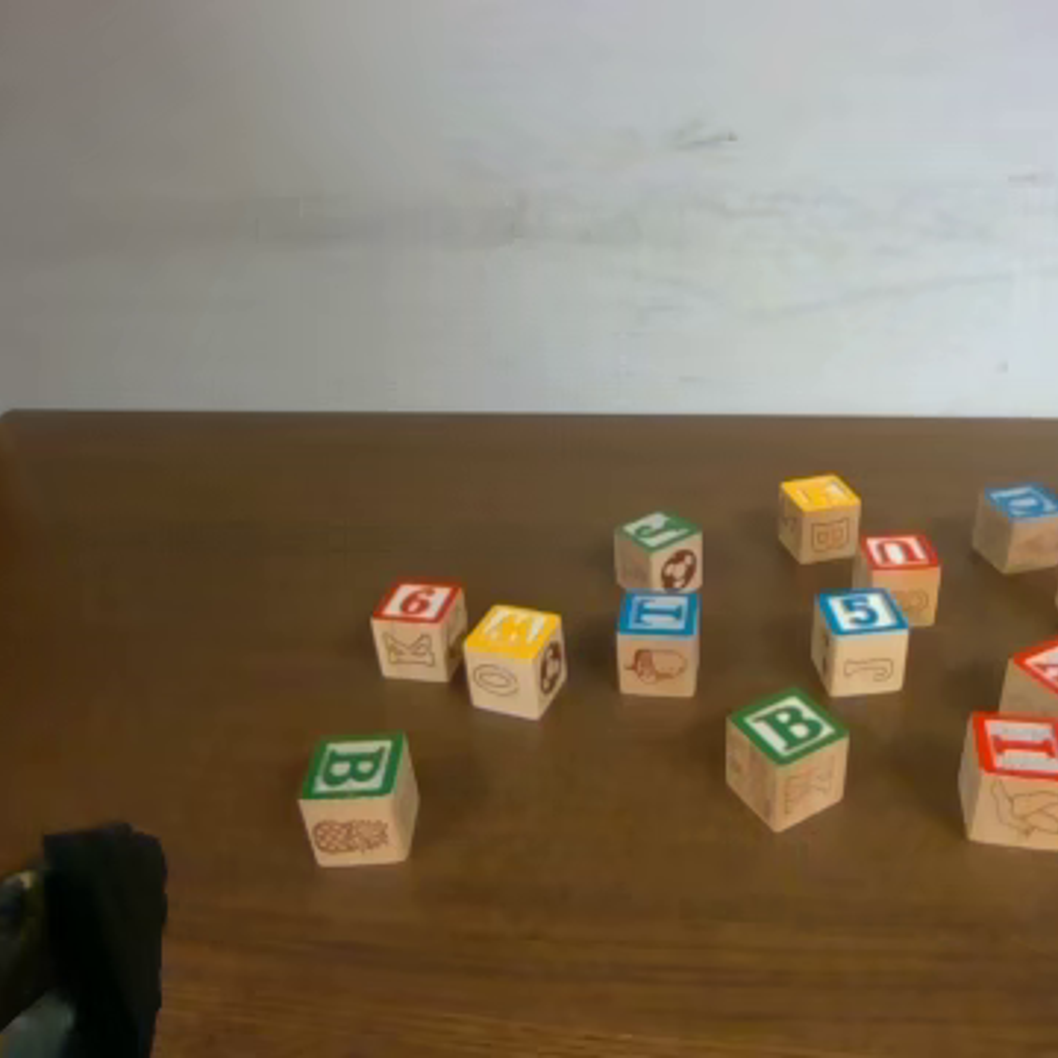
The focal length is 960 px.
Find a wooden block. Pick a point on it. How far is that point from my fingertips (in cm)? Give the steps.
Where the fingertips would meet: pixel (623, 869), depth ≈ 9.5 cm
Wooden block: pixel (1021, 774), depth ≈ 29.8 cm
Ahead = object depth − fingertip depth = 29.8 − 9.5 = 20.3 cm
Right of the fingertips ≈ 12.3 cm
Down from the fingertips ≈ 4.2 cm
Total distance = √(ahead² + right² + down²) = √(20.3² + 12.3² + 4.2²) = 24.1 cm
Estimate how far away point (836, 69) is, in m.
0.515
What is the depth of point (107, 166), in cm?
59.3
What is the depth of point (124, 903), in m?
0.087
